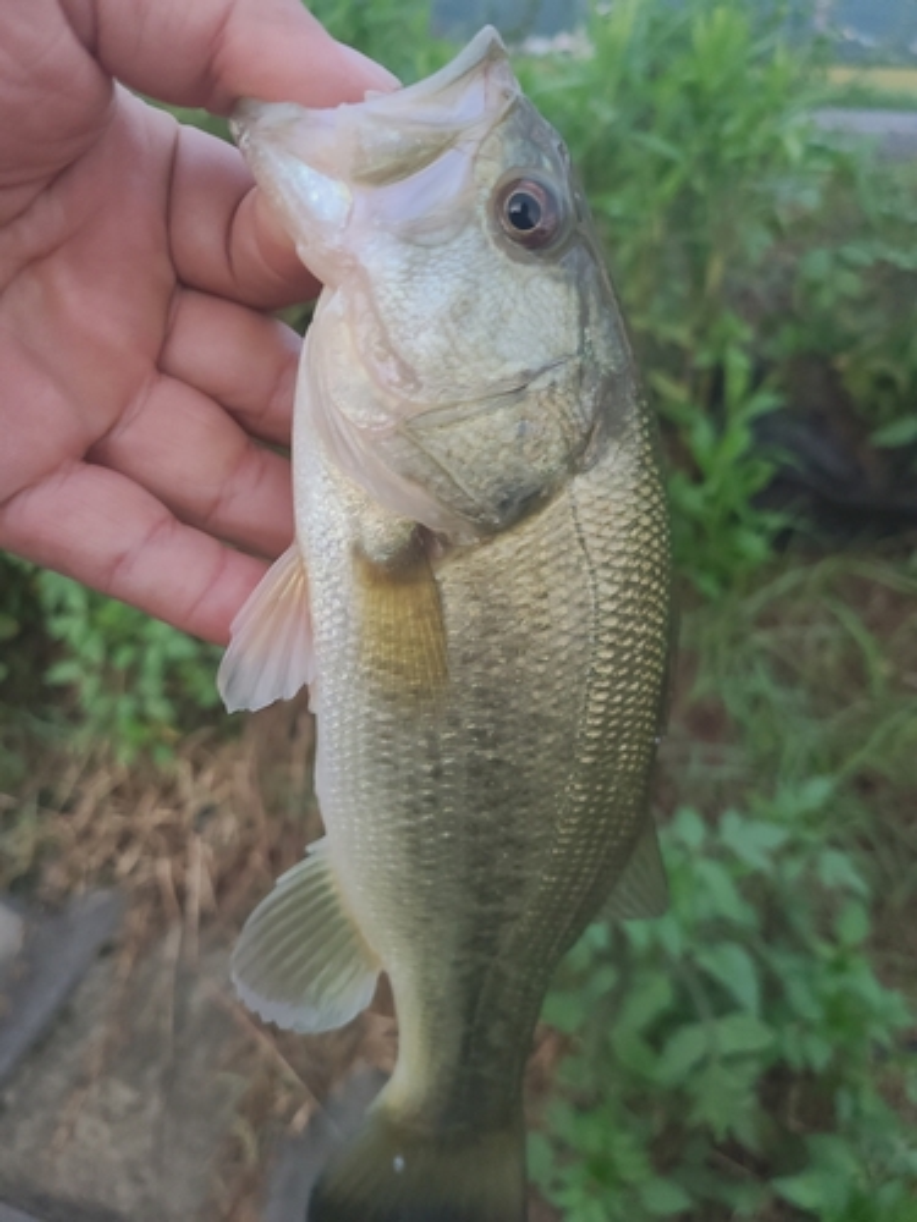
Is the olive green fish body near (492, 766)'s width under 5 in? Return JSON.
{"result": true}

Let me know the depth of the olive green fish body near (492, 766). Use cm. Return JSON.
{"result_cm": 23.2}

